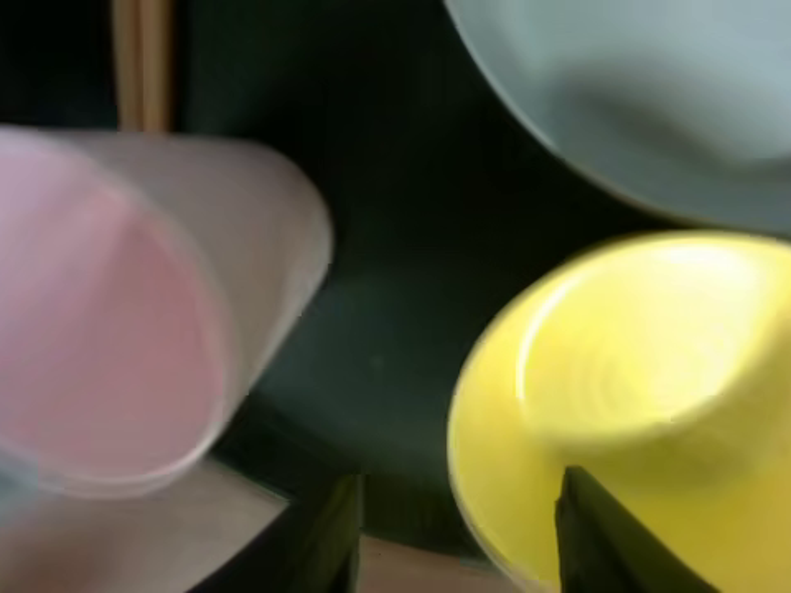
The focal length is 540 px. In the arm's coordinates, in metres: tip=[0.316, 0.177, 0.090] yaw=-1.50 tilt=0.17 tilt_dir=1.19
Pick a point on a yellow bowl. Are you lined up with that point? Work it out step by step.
Yellow bowl: at (707, 368)
Spot straight below the gripper: (498, 303)
Offset right in the image ≈ 0.067 m
Offset up in the image ≈ -0.015 m
Image right, in the arm's axes = (cos(yaw), sin(yaw)) = (cos(-1.50), sin(-1.50)) = (0.071, -0.997)
Image up, in the arm's axes = (-sin(yaw), cos(yaw)) = (0.997, 0.071)
Move = offset right × image right + offset up × image up = 0.067 × (0.071, -0.997) + (-0.015) × (0.997, 0.071) = (-0.010, -0.068) m
Target = tip + move = (0.316, 0.177) + (-0.010, -0.068) = (0.306, 0.109) m
Length of the move = √((-0.010)² + (-0.068)²) = 0.069 m
Lined up (within 0.02 m)? 0.069 ≥ 0.02, so no
